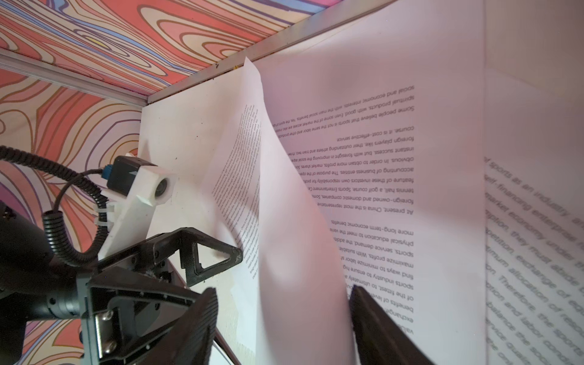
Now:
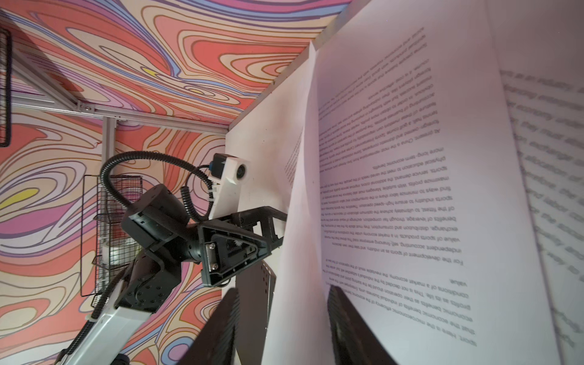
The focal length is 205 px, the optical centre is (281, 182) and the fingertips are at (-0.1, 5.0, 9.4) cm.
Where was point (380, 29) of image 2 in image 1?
[364, 62]
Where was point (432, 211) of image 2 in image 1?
[389, 293]
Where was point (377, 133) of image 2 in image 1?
[342, 184]
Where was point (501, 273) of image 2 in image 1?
out of view
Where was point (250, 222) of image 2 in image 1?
[168, 253]
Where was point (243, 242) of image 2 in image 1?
[168, 304]
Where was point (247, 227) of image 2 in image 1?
[163, 260]
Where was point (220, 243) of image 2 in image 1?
[124, 307]
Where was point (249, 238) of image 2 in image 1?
[178, 297]
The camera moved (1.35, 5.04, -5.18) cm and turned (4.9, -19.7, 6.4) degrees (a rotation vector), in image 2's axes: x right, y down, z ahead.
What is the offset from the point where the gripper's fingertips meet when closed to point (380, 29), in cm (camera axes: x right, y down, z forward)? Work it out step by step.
Match in image 1: (364, 62)
Lens distortion: small
Corrected for the turn = (364, 62) rotated by (-4.9, 19.7, -6.4) degrees = (439, 48)
Disparity in x = 439 - 380 = 59 px
Pixels from centre = 439 - 281 = 158 px
Depth = (focal length * move right - pixels from centre * move ahead) / disparity = (205 * 1.35 - 158 * (-5.18)) / 59 = (276.75 - (-818.44)) / 59 = 1095.19 / 59 = 18.6 cm
Right of the camera: about 9.1 cm
Down from the camera: about -13.1 cm
From the fingertips = (right, down, depth) - fingertips = (9.1, -13.1, 18.6) - (-0.1, 5.0, 9.4) = (9.2, -18.1, 9.2) cm
Between the fingers? no
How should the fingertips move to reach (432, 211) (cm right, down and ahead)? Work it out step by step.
Match in image 1: (389, 293)
Lens distortion: small
Corrected for the turn = (389, 293) rotated by (-4.9, 19.7, -6.4) degrees = (537, 337)
Disparity in y = 337 - 211 = 126 px
Pixels from centre = 337 - 182 = 155 px
Depth = (focal length * move down - pixels from centre * move ahead) / disparity = (205 * 5.04 - 155 * (-5.18)) / 126 = (1033.2 - (-802.9)) / 126 = 1836.1 / 126 = 14.6 cm
Right of the camera: about 10.9 cm
Down from the camera: about 1.9 cm
From the fingertips = (right, down, depth) - fingertips = (10.9, 1.9, 14.6) - (-0.1, 5.0, 9.4) = (11.0, -3.1, 5.2) cm
Between the fingers? no
